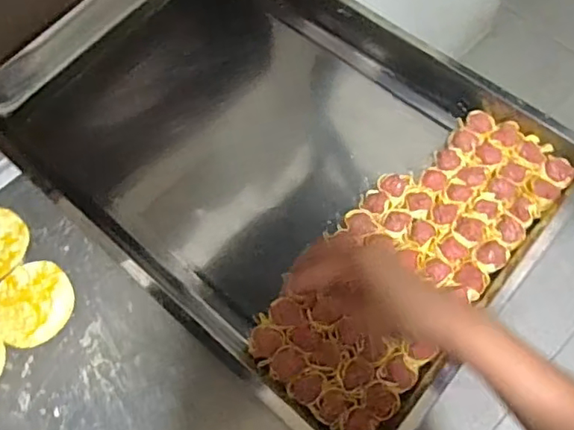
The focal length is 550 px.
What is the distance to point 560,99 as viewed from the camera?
1730mm

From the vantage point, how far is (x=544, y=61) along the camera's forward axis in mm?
1717

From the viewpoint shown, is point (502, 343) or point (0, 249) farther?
point (0, 249)

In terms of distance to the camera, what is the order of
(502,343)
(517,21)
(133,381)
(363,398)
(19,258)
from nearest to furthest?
(502,343), (363,398), (133,381), (19,258), (517,21)

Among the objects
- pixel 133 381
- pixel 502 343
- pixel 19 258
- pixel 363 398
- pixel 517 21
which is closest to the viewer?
pixel 502 343

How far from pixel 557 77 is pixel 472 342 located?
1.598 m

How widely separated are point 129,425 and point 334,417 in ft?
0.636

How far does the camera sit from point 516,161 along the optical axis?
1.832ft

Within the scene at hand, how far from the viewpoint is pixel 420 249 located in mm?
538

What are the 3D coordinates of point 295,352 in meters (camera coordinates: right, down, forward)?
(0.008, 0.123, 0.505)

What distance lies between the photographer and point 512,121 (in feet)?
1.875

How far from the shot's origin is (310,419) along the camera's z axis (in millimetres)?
490

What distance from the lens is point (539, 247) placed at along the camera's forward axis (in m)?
0.515

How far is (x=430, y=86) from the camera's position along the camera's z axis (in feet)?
2.048

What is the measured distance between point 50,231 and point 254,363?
0.278 metres

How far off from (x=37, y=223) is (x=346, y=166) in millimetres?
728

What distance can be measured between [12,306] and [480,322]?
458 millimetres

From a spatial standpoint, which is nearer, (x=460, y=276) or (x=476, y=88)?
(x=460, y=276)

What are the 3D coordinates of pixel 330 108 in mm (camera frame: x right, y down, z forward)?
(92, -226, 1161)

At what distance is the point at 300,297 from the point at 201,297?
4.06 inches

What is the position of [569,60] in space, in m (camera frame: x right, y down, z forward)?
(0.877, -0.480, 1.682)

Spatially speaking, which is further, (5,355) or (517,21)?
(517,21)

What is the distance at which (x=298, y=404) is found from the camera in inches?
19.42
